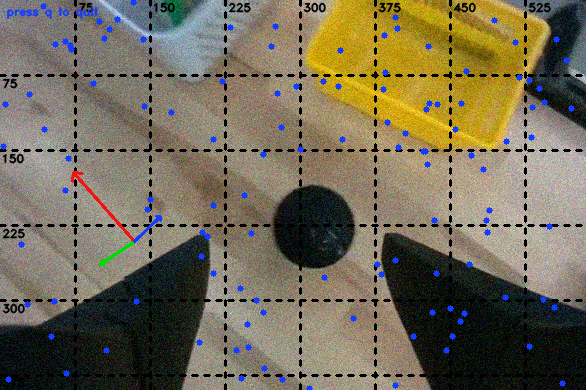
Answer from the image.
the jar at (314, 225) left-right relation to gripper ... right
